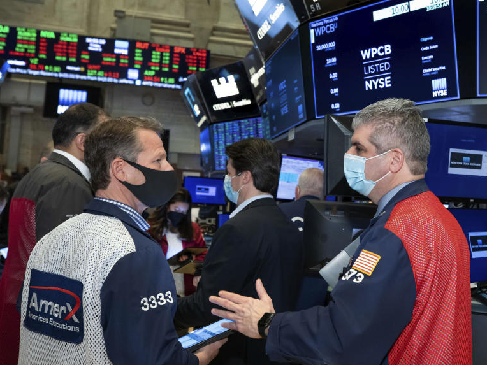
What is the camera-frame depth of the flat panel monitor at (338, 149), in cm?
244.9
